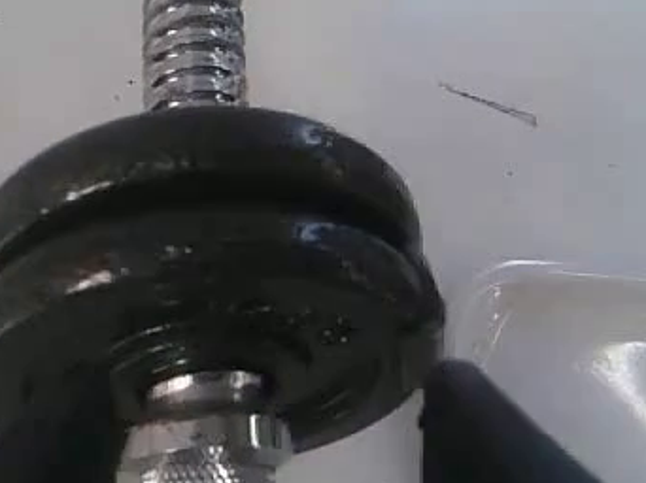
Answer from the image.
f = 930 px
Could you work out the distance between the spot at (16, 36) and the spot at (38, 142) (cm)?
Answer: Somewhere around 3.6 cm.
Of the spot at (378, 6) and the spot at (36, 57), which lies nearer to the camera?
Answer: Should be the spot at (36, 57).
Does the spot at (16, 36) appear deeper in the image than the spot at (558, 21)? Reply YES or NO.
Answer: NO
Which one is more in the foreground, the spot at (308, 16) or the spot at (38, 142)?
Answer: Going with the spot at (38, 142).
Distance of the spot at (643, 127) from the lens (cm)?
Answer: The depth is 34.3 cm.
